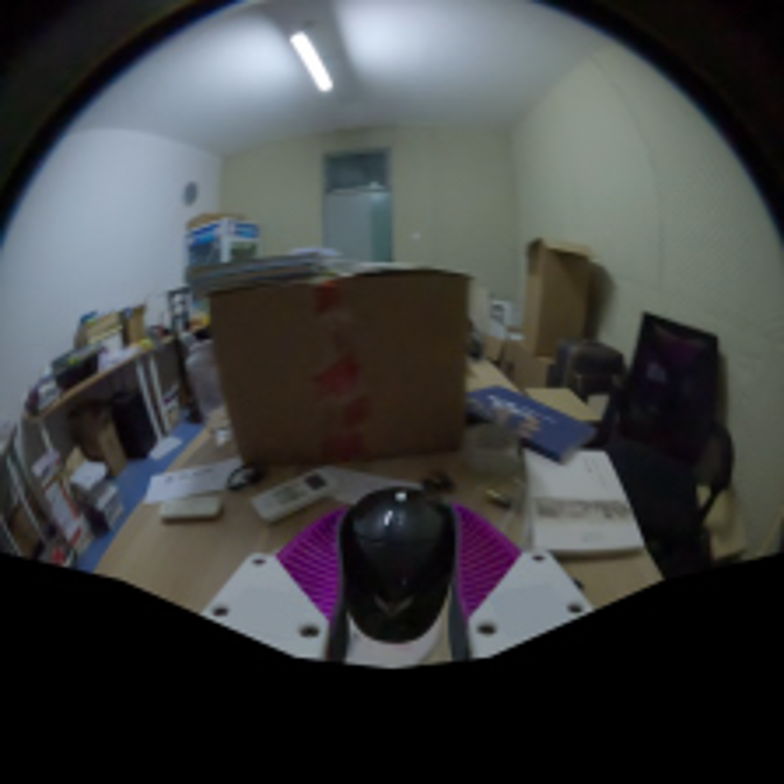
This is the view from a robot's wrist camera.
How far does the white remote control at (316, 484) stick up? about 1.9 cm
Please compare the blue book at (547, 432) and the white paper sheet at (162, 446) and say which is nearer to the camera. the blue book
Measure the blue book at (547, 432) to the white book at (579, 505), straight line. about 20.7 cm
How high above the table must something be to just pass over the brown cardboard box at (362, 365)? about 30.5 cm
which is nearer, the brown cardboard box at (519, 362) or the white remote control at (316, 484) the white remote control
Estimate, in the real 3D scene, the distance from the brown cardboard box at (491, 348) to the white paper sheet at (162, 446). about 308.4 cm
